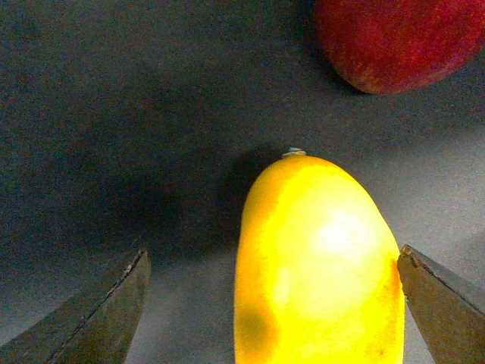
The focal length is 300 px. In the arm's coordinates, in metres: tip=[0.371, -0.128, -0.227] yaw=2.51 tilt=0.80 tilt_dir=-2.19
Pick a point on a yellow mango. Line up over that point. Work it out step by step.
Yellow mango: pixel (318, 265)
Spot straight below the gripper: (266, 253)
Offset right in the picture ≈ 0.015 m
Offset up in the picture ≈ -0.004 m
Picture right, in the arm's axes = (cos(yaw), sin(yaw)) = (cos(2.51), sin(2.51)) = (-0.807, 0.590)
Picture up, in the arm's axes = (-sin(yaw), cos(yaw)) = (-0.590, -0.807)
Move = offset right · picture right + offset up · picture up = 0.015 · (-0.807, 0.590) + (-0.004) · (-0.590, -0.807) = (-0.010, 0.012) m
Target = tip + move = (0.371, -0.128) + (-0.010, 0.012) = (0.361, -0.116) m
Length of the move = √((-0.010)² + 0.012²) = 0.016 m
Lined up before moving (within 0.02 m)? 0.016 < 0.02, so yes
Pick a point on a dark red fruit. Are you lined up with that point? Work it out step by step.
Dark red fruit: pixel (394, 39)
Spot straight below the gripper: (266, 253)
Offset right in the picture ≈ 0.045 m
Offset up in the picture ≈ 0.074 m
Picture right, in the arm's axes = (cos(yaw), sin(yaw)) = (cos(2.51), sin(2.51)) = (-0.807, 0.590)
Picture up, in the arm's axes = (-sin(yaw), cos(yaw)) = (-0.590, -0.807)
Move = offset right · picture right + offset up · picture up = 0.045 · (-0.807, 0.590) + 0.074 · (-0.590, -0.807) = (-0.080, -0.033) m
Target = tip + move = (0.371, -0.128) + (-0.080, -0.033) = (0.291, -0.161) m
Length of the move = √((-0.080)² + (-0.033)²) = 0.087 m
Lined up (within 0.02 m)? 0.087 ≥ 0.02, so no
